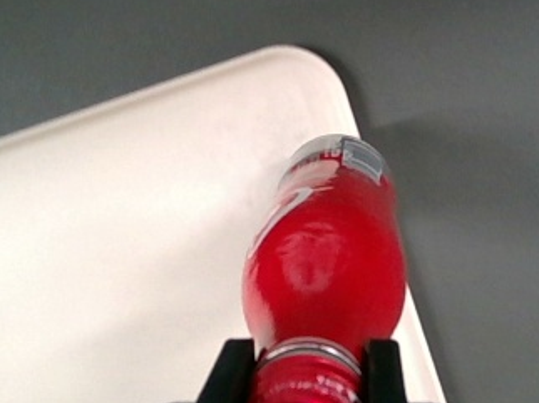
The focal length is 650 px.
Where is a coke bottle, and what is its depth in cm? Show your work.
Location: (322, 263)
Opposite edges: (246, 319), (398, 321)
Size in pixels = sqrt((398 - 246)^2 + (321 - 319)^2) = 152 px
True size ≈ 4.1 cm
Distance = focal length * true size / size in pixels = 650 * 4.1 / 152 = 17.5 cm
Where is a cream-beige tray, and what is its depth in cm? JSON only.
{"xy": [2, 273], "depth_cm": 36.8}
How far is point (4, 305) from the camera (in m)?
0.371
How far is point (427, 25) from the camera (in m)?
0.339
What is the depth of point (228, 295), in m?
0.364
